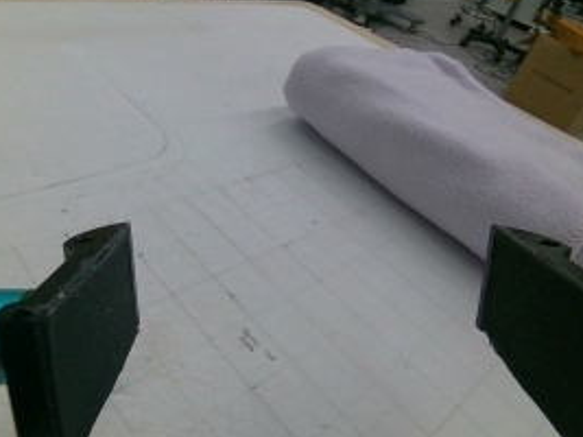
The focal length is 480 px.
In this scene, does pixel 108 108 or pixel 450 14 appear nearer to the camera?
pixel 108 108

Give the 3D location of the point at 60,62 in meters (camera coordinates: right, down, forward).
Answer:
(-0.150, -0.101, 0.299)

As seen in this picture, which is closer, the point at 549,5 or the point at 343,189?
the point at 343,189

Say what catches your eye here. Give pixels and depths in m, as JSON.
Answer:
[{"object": "towel", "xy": [455, 140], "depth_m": 0.241}]

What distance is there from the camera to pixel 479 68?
301.1cm

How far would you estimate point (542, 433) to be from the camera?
17.5 centimetres

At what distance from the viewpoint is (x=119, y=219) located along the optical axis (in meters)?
0.199

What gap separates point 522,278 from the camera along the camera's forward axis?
89 millimetres

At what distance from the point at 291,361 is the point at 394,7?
3.818 meters

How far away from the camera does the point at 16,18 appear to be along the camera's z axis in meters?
0.332

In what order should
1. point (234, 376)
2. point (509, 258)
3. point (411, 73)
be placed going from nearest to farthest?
point (509, 258)
point (234, 376)
point (411, 73)

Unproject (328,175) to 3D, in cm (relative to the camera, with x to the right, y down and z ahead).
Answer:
(2.1, -2.5, 27.7)

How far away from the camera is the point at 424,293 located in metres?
0.218

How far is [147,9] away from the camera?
0.419m

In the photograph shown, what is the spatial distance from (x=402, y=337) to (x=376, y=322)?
12 millimetres

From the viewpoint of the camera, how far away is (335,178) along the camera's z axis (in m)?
0.276

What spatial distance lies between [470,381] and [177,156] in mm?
173

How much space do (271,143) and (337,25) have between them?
1.059ft
